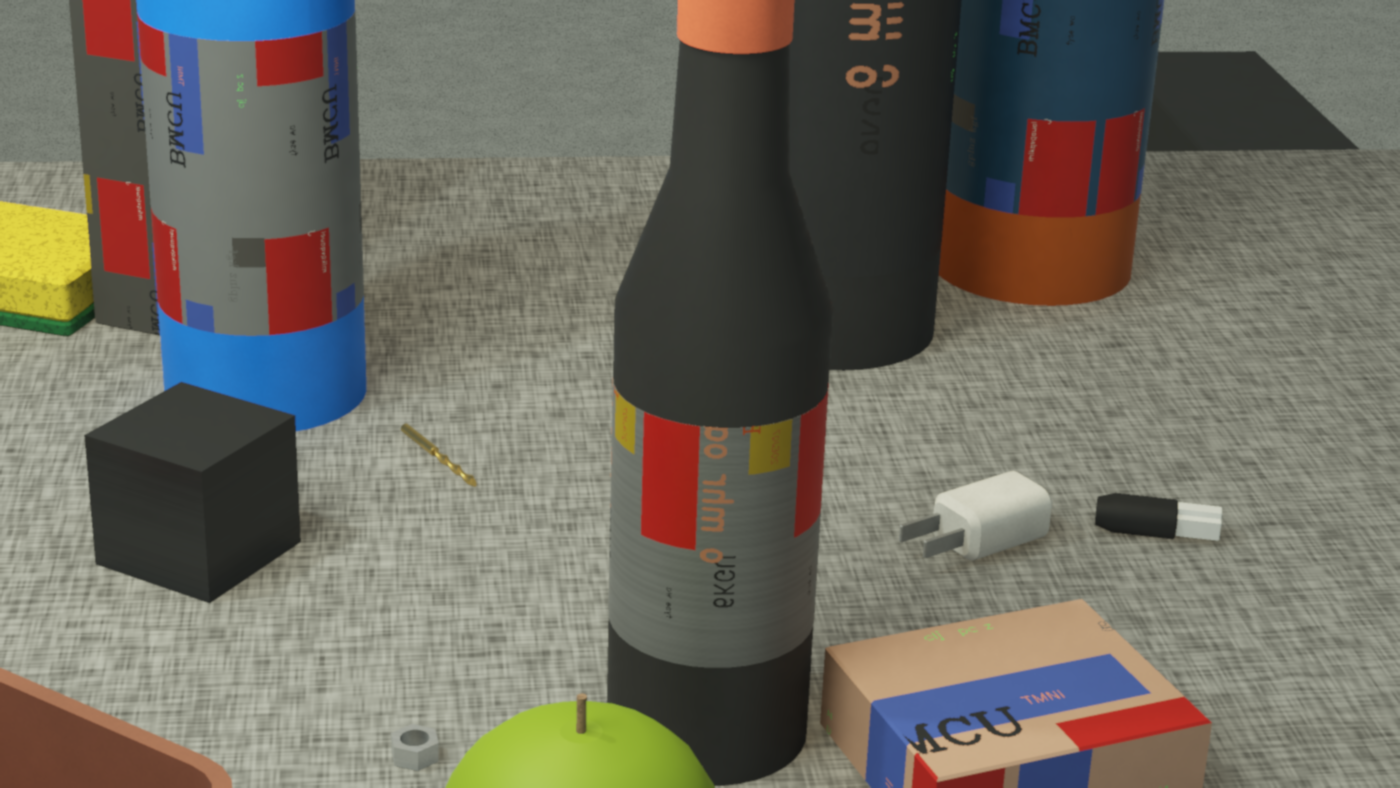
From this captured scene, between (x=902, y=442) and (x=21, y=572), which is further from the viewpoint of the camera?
(x=902, y=442)

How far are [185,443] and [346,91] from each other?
153 mm

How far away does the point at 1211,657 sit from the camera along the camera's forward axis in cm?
76.1

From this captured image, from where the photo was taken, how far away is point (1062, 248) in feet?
3.286

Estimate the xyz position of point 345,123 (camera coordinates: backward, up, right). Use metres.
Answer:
(-0.853, 0.096, -0.126)

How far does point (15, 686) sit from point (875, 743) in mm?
237

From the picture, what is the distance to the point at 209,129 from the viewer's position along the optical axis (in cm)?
82.9

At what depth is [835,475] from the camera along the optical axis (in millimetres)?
865

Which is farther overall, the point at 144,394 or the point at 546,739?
the point at 144,394

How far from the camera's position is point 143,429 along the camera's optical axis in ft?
2.541

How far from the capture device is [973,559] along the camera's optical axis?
2.655 feet

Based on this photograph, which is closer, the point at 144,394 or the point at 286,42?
the point at 286,42

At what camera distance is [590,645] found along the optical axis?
2.477 ft

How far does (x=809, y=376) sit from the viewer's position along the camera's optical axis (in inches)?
25.36

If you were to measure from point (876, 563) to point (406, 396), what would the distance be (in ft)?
0.684

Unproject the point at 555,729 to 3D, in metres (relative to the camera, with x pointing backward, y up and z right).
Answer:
(-0.590, -0.083, -0.036)

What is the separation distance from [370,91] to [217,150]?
11.118 ft

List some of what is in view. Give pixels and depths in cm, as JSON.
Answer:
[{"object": "box", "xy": [1011, 707], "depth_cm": 67.9}, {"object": "nut", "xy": [414, 747], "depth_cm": 68.9}]
